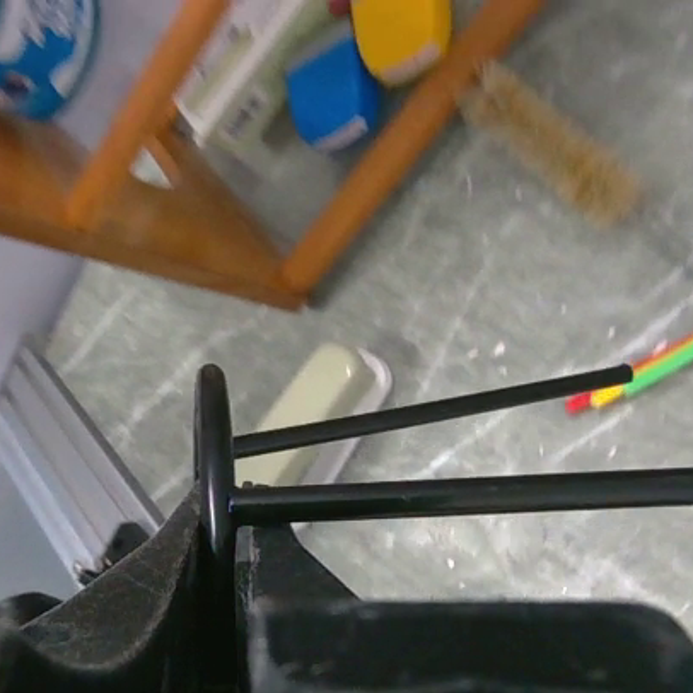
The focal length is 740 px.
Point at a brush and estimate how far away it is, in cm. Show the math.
Pixel: (579, 169)
Edges: (477, 85), (630, 211)
Span in the image = sqrt((630 - 477)**2 + (211 - 85)**2) = 198 px
Actual span ~ 8.7 cm
Depth = focal length * actual span / span in the image = 740 * 8.7 / 198 = 32.5 cm
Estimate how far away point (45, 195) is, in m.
0.293
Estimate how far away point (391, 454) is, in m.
0.374
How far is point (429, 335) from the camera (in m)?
0.365
